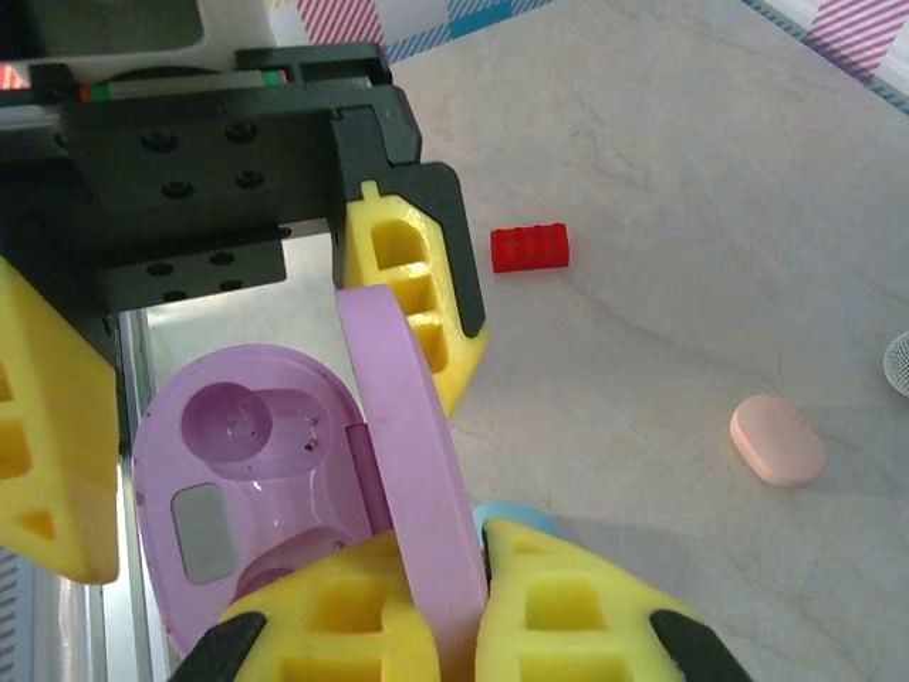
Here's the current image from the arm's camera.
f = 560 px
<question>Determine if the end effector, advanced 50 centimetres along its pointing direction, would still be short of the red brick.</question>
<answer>no</answer>
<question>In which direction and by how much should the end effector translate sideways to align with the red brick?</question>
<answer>right by 6.3 centimetres</answer>
